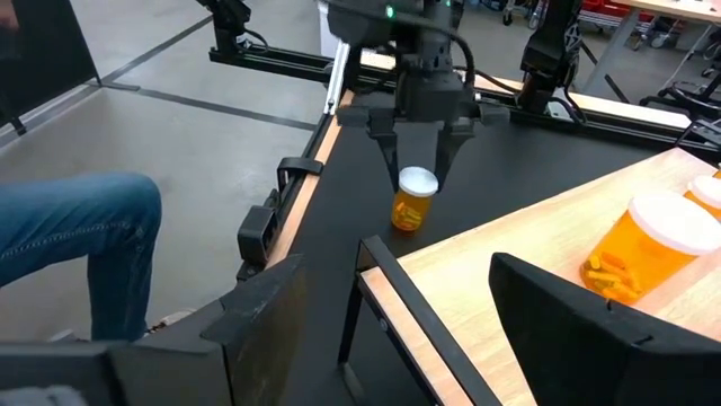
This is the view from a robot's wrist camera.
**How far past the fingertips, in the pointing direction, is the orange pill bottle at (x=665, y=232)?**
~0.080 m

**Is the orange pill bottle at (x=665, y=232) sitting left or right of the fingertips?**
Right

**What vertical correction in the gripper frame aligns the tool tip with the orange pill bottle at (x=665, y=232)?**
Down 0.026 m

